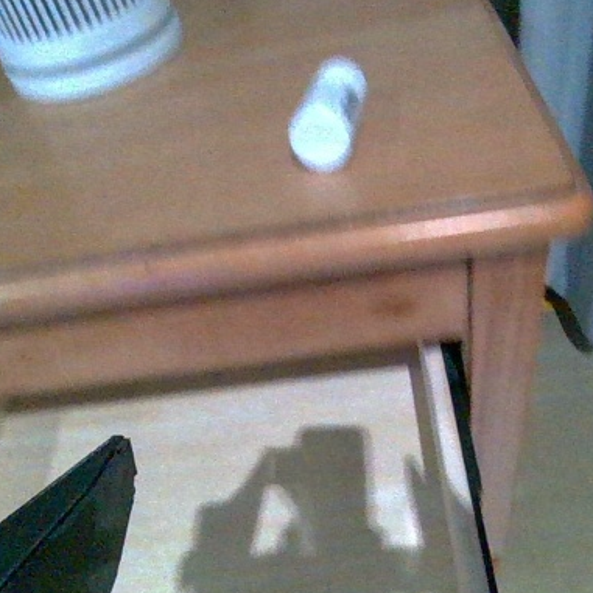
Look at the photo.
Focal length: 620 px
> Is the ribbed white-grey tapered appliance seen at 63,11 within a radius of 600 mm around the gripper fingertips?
yep
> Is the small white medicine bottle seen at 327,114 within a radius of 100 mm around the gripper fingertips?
nope
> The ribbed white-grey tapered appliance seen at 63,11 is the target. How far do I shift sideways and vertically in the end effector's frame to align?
left 176 mm, then up 45 mm
